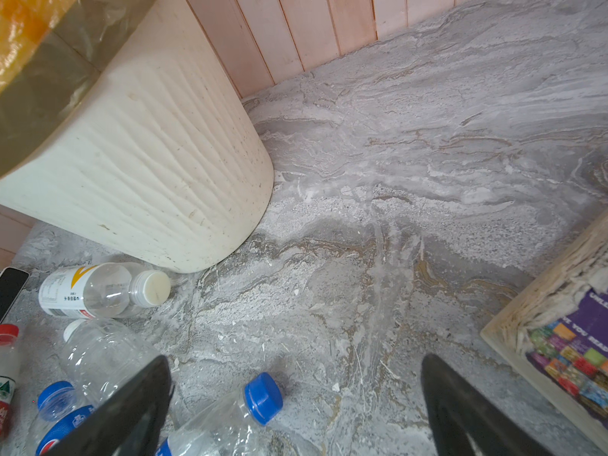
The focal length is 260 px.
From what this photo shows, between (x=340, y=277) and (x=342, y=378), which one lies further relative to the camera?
(x=340, y=277)

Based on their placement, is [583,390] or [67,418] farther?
[67,418]

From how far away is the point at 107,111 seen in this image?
0.528ft

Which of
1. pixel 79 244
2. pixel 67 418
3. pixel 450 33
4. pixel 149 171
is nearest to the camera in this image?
pixel 149 171

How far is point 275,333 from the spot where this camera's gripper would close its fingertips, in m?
0.164

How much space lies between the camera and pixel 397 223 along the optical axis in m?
0.256

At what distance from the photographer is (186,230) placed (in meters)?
0.255

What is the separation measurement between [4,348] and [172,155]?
445mm

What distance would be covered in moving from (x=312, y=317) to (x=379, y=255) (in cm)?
8.5

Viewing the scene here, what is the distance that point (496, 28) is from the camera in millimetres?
327

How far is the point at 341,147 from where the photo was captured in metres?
0.332

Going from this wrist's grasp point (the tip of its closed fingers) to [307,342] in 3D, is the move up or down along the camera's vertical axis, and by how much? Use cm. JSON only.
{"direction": "down", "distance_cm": 4.9}

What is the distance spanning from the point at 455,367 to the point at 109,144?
0.287 meters

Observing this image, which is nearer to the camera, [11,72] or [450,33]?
[11,72]

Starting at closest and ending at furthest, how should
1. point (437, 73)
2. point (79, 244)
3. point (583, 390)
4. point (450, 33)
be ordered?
point (583, 390) → point (437, 73) → point (450, 33) → point (79, 244)

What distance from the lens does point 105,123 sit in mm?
164

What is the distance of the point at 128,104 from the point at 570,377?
1.015 feet

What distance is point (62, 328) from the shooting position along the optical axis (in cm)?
37.8

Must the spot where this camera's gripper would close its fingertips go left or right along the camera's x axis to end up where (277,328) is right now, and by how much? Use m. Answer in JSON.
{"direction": "left", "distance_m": 0.022}

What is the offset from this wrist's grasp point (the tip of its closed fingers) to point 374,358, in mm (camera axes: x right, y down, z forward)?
(61, 50, 116)

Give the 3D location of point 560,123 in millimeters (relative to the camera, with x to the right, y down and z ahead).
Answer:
(235, -90, 242)

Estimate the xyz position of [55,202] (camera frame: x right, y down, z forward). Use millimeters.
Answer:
(-189, -18, 185)

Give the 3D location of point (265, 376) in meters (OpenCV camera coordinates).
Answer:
(-0.032, 0.114, 0.210)

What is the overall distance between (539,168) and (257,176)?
27.3cm

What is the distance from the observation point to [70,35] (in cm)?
13.1

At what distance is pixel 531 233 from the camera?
0.211 metres

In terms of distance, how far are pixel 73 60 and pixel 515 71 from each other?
39.8cm
